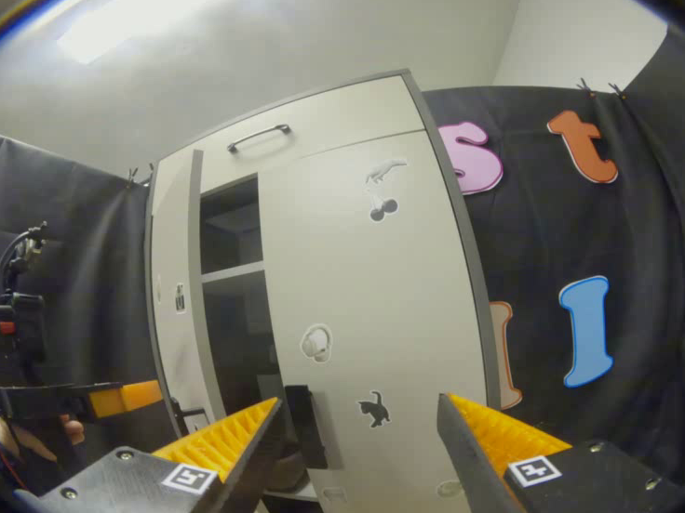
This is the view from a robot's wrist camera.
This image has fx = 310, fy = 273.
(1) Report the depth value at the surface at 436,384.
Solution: approx. 30.1 cm
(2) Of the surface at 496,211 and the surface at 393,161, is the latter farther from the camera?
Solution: no
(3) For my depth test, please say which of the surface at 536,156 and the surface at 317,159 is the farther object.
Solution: the surface at 536,156
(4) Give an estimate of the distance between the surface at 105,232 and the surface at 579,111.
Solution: approx. 146.1 cm
